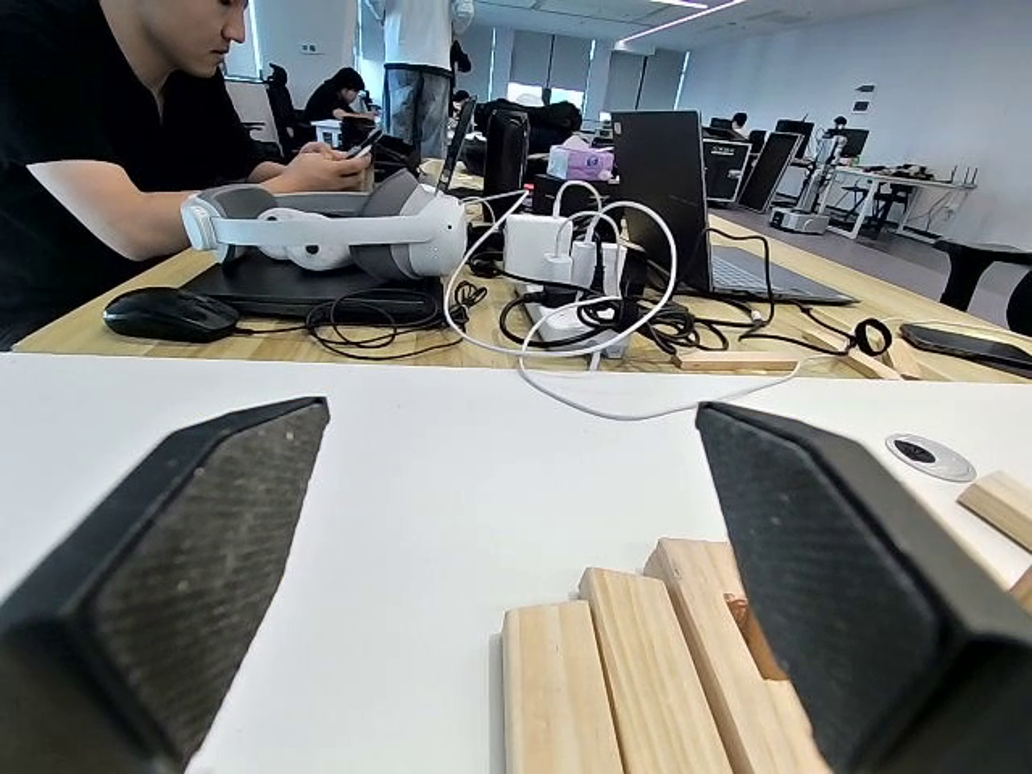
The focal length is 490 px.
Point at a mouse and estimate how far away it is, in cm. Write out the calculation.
Pixel: (157, 313)
Opposite edges: (170, 341), (174, 289)
Size in pixels = √((174 − 170)² + (341 − 289)²) = 52 px
Actual size ≈ 4.7 cm
Distance = focal length × actual size ÷ size in pixels = 490 × 4.7 ÷ 52 = 44.3 cm
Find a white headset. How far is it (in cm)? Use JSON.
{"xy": [323, 226], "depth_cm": 47.9}
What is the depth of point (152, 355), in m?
0.393
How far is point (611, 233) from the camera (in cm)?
57.0
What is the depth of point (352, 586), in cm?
22.2
